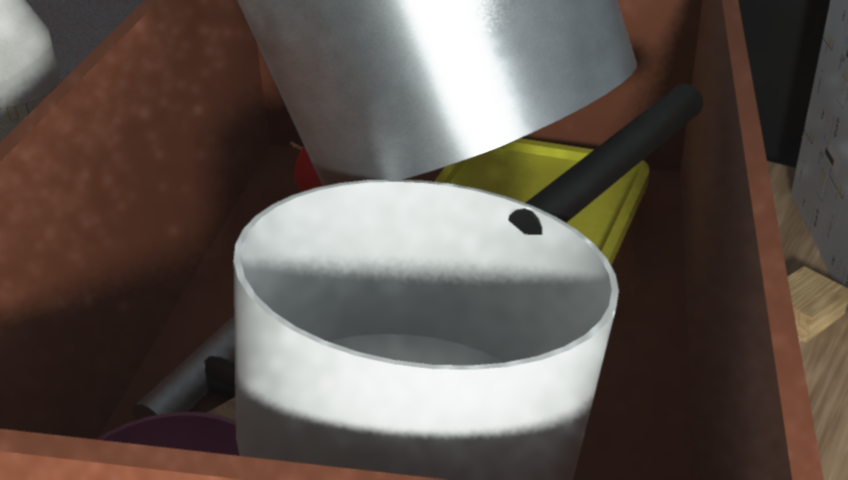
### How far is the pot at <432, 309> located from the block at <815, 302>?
approx. 323 millimetres

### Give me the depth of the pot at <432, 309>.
approx. 570 millimetres

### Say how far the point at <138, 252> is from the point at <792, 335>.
approx. 460 millimetres

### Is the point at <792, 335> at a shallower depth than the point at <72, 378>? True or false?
true

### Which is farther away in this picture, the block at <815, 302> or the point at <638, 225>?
the point at <638, 225>

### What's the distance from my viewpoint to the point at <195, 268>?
approx. 826 millimetres

